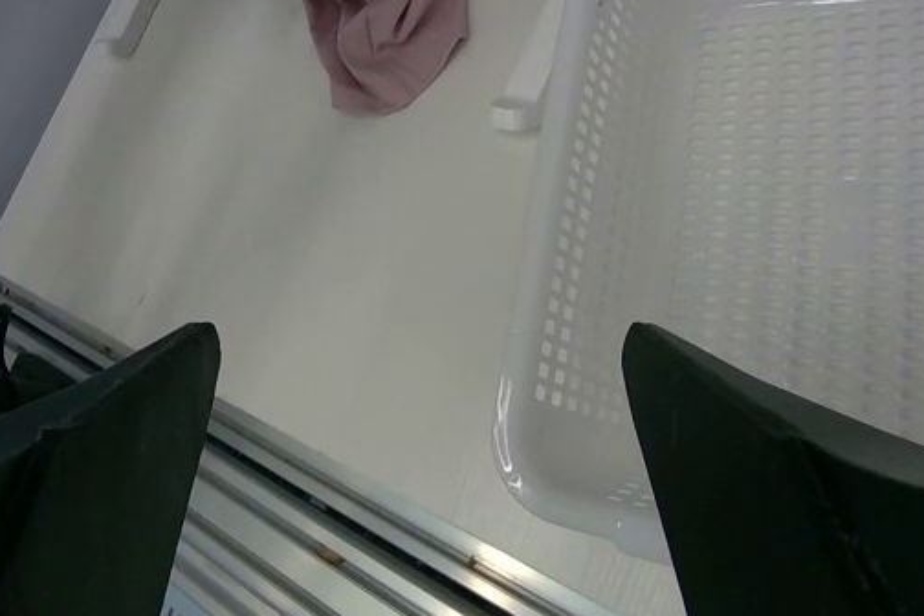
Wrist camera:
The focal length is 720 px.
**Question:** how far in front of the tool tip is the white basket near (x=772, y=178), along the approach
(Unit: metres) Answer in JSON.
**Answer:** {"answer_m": 0.201}

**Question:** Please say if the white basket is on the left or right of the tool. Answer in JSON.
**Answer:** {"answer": "right"}

